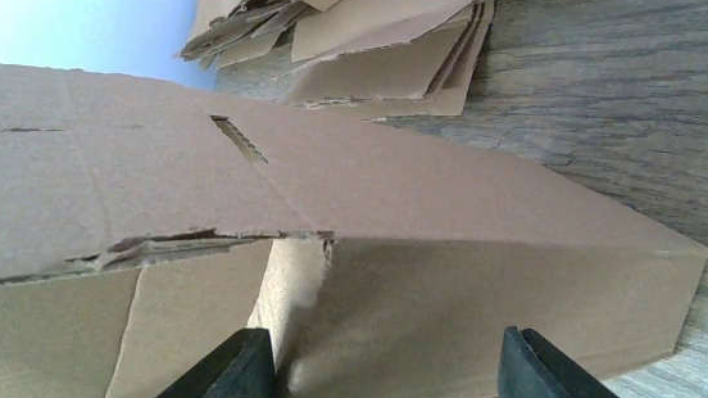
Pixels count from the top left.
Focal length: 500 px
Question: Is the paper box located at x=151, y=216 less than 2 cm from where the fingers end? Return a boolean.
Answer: False

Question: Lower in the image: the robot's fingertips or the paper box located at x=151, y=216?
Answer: The robot's fingertips

